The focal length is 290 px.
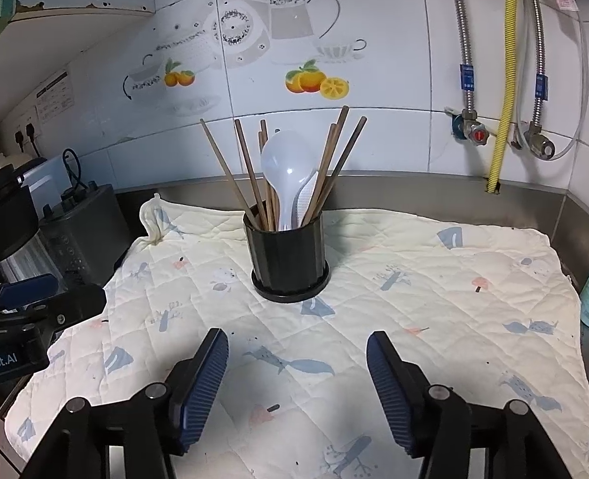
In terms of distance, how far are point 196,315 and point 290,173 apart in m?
0.237

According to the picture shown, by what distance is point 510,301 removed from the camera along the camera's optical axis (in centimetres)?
31.9

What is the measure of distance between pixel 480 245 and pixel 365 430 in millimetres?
359

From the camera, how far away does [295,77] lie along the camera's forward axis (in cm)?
41.1

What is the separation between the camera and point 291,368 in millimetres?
296

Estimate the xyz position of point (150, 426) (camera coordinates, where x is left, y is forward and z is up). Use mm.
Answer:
(39, 59, -50)

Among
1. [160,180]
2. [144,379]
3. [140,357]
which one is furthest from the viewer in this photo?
[160,180]

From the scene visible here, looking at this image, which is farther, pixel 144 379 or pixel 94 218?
pixel 94 218

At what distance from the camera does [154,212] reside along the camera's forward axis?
540 mm

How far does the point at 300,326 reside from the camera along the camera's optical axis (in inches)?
13.73

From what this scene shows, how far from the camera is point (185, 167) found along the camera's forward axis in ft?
1.752

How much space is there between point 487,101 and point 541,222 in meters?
0.259

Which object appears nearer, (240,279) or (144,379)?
(144,379)

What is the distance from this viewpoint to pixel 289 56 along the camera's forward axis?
0.392 meters

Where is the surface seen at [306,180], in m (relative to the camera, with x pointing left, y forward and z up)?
(-0.017, 0.393, 0.081)

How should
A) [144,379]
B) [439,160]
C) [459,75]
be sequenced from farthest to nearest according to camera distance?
[439,160], [459,75], [144,379]

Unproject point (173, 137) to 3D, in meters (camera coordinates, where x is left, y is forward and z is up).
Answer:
(0.234, 0.502, 0.200)

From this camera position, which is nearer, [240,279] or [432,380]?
[432,380]

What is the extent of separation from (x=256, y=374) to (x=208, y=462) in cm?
11.5

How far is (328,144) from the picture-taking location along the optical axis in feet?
1.027

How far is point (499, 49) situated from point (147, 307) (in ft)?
2.295

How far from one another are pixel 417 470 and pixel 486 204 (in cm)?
43.4

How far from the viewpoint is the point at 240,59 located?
406mm
